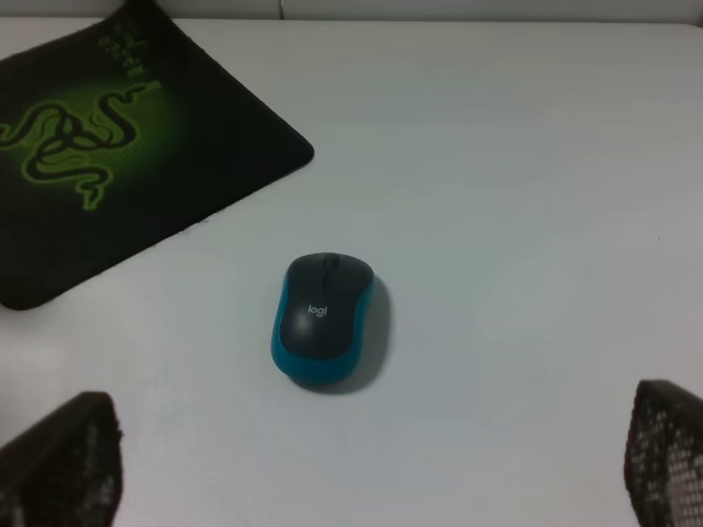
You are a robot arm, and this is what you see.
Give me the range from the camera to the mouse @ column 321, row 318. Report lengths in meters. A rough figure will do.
0.39
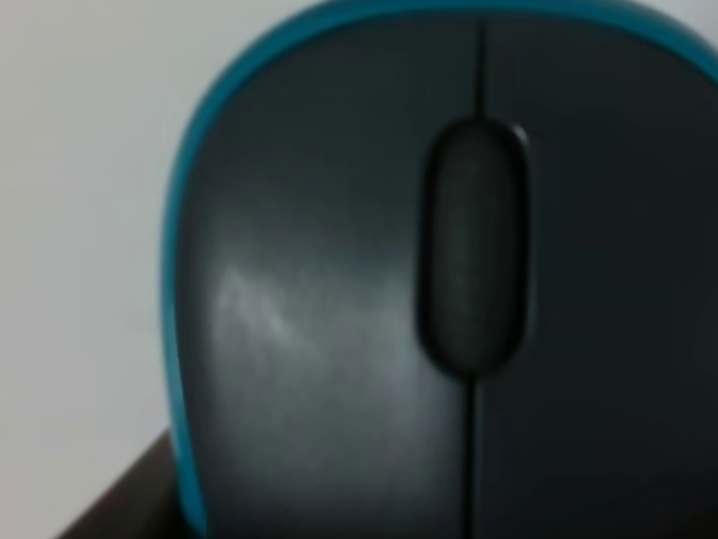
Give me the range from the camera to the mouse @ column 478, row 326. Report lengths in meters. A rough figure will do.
0.09
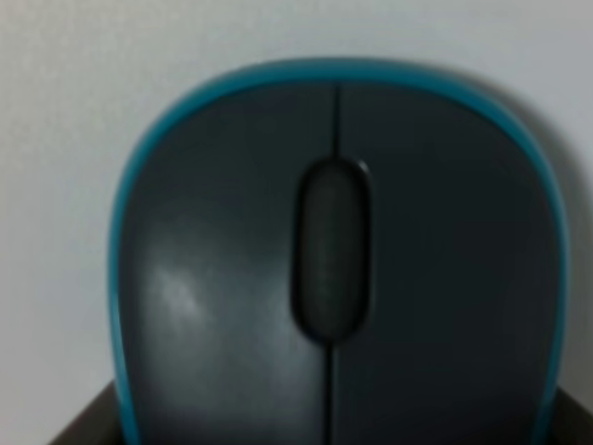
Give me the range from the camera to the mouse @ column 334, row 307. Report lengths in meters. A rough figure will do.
0.09
